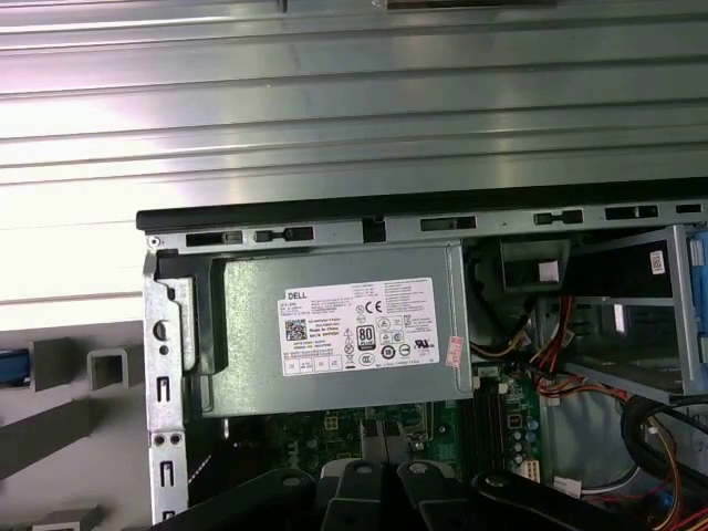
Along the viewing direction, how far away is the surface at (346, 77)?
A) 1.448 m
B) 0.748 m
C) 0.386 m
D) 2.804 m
C)

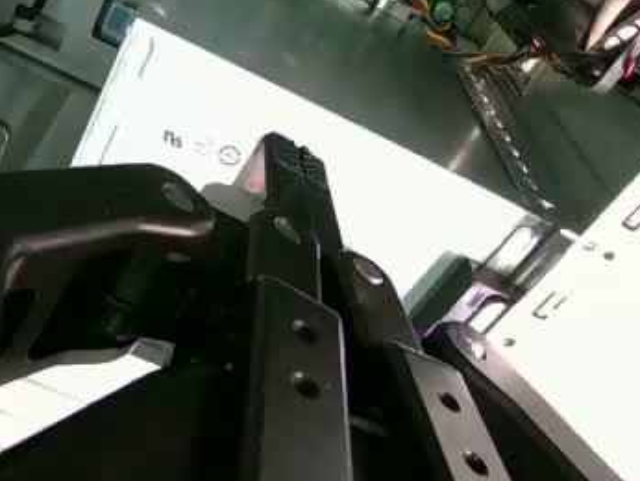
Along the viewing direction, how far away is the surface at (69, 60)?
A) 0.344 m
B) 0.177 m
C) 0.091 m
A)

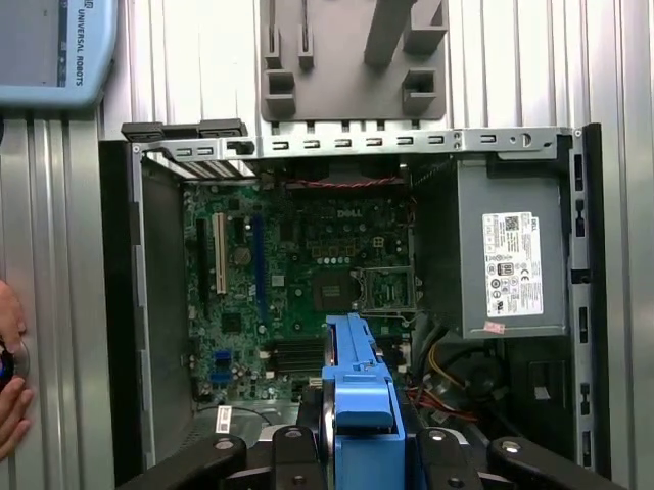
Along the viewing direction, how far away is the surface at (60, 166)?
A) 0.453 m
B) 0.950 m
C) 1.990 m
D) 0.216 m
A)

